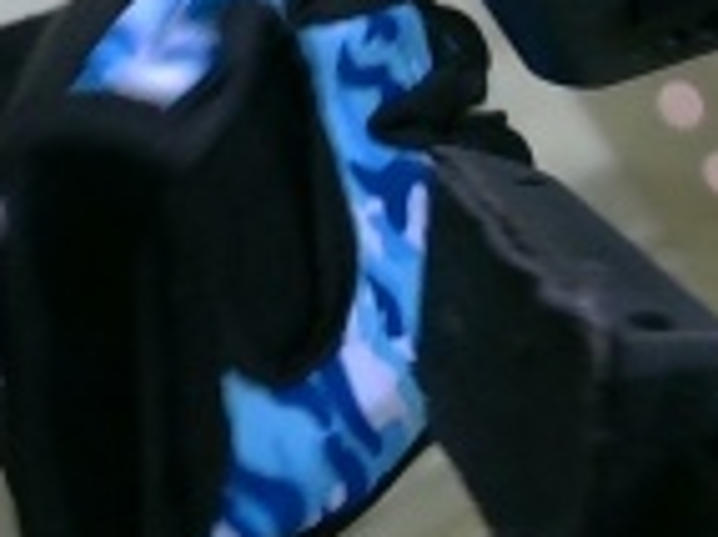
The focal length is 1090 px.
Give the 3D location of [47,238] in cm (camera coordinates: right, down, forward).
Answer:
(-3.5, -0.3, 11.9)

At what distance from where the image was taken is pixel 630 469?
2.92 inches

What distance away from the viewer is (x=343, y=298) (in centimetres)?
16.3

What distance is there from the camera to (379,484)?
6.46 inches

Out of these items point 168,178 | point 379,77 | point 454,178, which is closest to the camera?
point 454,178

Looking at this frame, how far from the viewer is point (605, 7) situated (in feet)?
0.48

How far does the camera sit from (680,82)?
0.721ft

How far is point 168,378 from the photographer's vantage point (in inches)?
5.21

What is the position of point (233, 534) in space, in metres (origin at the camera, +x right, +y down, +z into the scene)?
(-0.017, 0.034, 0.144)

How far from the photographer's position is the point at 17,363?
0.396 feet

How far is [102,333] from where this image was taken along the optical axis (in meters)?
0.12

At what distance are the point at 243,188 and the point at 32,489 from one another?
47mm

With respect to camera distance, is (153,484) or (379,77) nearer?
(153,484)

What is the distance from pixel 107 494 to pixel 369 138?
78 mm

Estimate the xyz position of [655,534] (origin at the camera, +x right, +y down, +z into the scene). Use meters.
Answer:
(0.018, 0.017, 0.077)

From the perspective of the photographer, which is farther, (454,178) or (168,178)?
(168,178)

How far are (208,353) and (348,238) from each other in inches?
1.39

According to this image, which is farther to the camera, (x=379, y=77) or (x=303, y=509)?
(x=379, y=77)

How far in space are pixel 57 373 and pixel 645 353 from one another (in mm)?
76

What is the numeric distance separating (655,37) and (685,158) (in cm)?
7.7

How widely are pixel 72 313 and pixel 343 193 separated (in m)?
0.06

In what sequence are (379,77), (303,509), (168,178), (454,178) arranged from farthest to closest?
(379,77) > (303,509) > (168,178) > (454,178)

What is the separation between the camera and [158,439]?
0.436 ft
